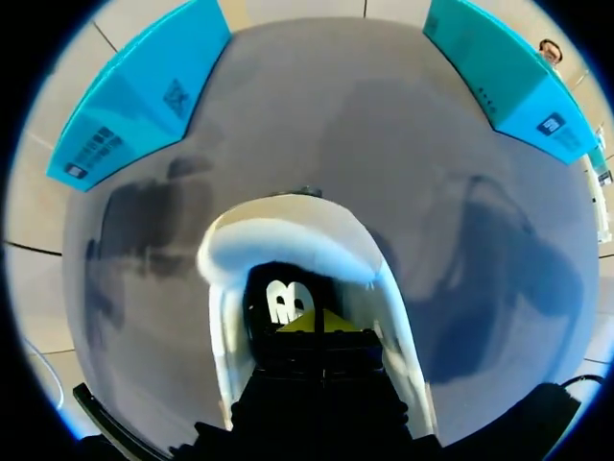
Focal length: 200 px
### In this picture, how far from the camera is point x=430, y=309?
Point x=430, y=309 sits about 14.7 centimetres away.

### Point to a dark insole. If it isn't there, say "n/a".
x=280, y=301

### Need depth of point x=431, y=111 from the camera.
Maybe 17.7 centimetres.

